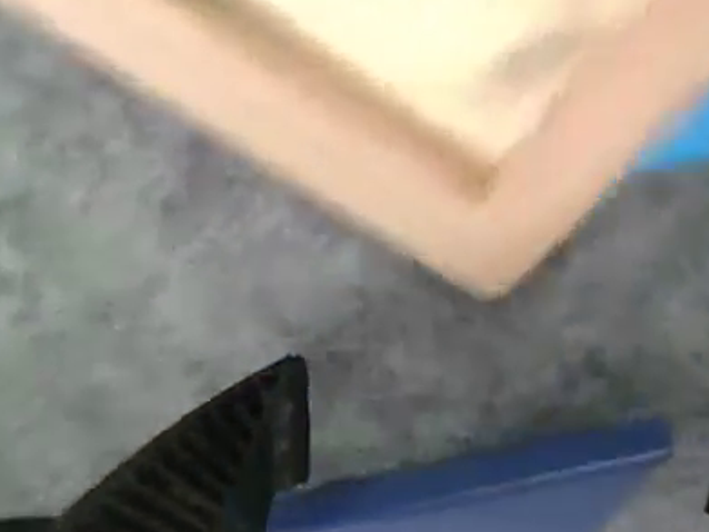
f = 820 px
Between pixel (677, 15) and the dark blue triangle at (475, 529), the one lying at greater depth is the dark blue triangle at (475, 529).
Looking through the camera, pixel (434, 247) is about 0.11 m away.
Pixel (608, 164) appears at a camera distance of 0.10 m.
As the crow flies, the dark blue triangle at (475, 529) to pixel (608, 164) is 0.07 m.
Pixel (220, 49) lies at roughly 0.09 m from the camera.
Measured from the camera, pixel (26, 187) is 0.11 m away.
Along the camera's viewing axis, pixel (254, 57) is 0.09 m out.
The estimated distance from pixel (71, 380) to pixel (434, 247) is 0.06 m.
